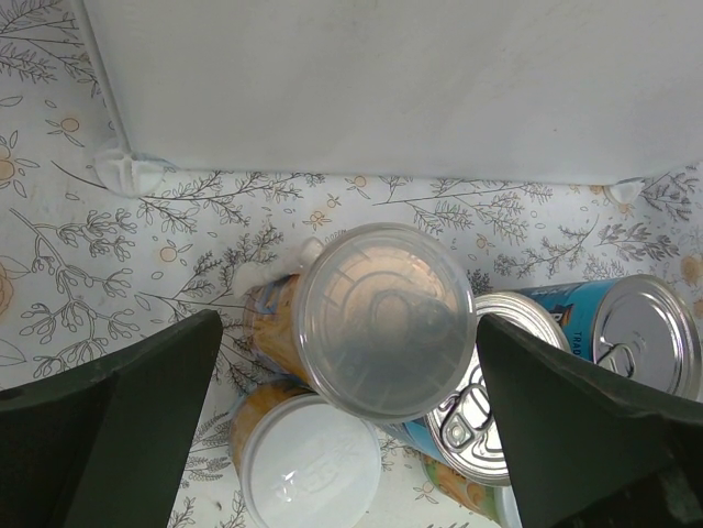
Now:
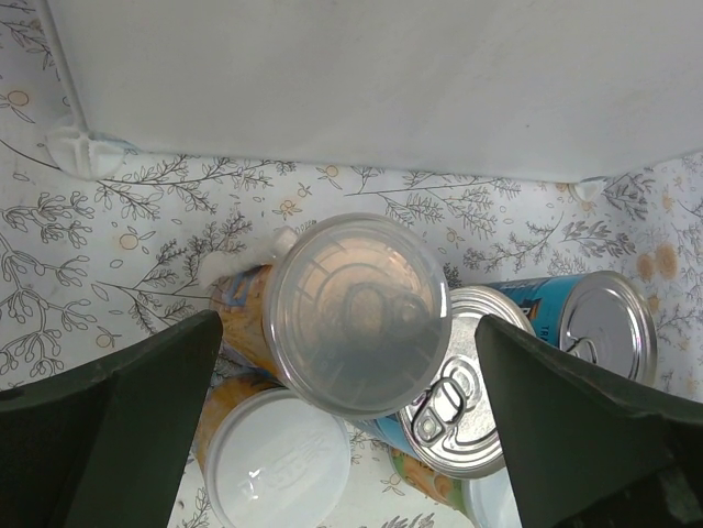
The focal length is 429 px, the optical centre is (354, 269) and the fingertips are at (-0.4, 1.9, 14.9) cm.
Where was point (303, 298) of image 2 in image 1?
[329, 306]
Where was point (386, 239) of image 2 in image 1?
[409, 247]
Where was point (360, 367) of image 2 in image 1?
[386, 372]
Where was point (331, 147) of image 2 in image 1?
[356, 159]
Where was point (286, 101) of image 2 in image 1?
[311, 117]
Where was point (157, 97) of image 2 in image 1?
[192, 118]
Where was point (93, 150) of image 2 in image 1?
[136, 169]
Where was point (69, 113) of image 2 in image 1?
[114, 136]
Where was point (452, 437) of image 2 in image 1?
[481, 443]
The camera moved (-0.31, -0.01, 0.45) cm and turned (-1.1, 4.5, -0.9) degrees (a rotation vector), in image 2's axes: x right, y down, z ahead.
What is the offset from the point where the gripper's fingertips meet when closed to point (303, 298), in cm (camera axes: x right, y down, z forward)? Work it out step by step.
Match in image 1: (329, 306)
Lens distortion: small
With the camera's turn undone = (329, 306) rotated by (1.1, -4.5, 0.9) degrees = (295, 297)
Parallax in x = 295 - 303 = -8 px, too small to triangulate
Depth by eye ≈ 12.8 cm
Right of the camera = (x - centre x) · depth / focal length = (303 - 354) · 12.8 / 429 = -1.5 cm
Down from the camera = (y - centre y) · depth / focal length = (298 - 269) · 12.8 / 429 = 0.9 cm
Offset = (right, down, depth) - fingertips = (-1.5, 0.9, 12.8) - (-0.4, 1.9, 14.9) = (-1.1, -1.0, -2.1) cm
Between the fingers? no
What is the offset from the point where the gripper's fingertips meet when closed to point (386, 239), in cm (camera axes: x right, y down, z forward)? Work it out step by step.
Match in image 1: (409, 247)
Lens distortion: small, but there's too little parallax to triangulate reliably
Depth by eye ≈ 14.1 cm
Right of the camera = (x - centre x) · depth / focal length = (386 - 354) · 14.1 / 429 = 1.1 cm
Down from the camera = (y - centre y) · depth / focal length = (239 - 269) · 14.1 / 429 = -1.0 cm
Offset = (right, down, depth) - fingertips = (1.1, -1.0, 14.1) - (-0.4, 1.9, 14.9) = (1.5, -2.9, -0.8) cm
Between the fingers? no
